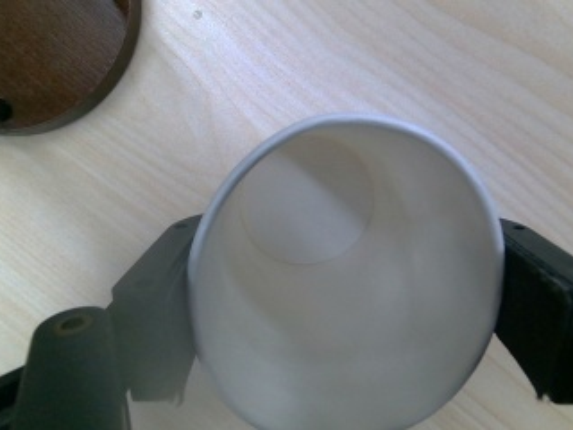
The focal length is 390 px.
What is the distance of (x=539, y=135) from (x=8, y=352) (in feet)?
0.811

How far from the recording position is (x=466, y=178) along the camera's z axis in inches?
3.07

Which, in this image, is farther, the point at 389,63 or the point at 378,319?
the point at 389,63

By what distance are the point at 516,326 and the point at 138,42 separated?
0.542 ft

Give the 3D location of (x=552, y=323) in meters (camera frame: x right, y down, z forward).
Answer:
(0.047, 0.019, 0.066)

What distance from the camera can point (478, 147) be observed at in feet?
0.530

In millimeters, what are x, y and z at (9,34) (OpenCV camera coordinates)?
(-103, -67, 151)

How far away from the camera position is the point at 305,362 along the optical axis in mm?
96

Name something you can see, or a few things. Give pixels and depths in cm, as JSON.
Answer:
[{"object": "cup", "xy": [333, 269], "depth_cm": 15.2}]

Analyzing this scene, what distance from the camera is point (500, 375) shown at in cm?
16.9

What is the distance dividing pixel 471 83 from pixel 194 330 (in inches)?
5.88

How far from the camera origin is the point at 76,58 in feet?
0.496

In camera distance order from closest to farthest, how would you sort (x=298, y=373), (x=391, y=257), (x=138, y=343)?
(x=138, y=343)
(x=298, y=373)
(x=391, y=257)

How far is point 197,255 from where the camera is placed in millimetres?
75

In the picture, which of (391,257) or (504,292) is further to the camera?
(391,257)

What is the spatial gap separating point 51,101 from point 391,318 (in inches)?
5.76

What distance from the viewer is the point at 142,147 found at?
165mm

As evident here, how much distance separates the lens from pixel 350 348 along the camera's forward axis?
0.103m
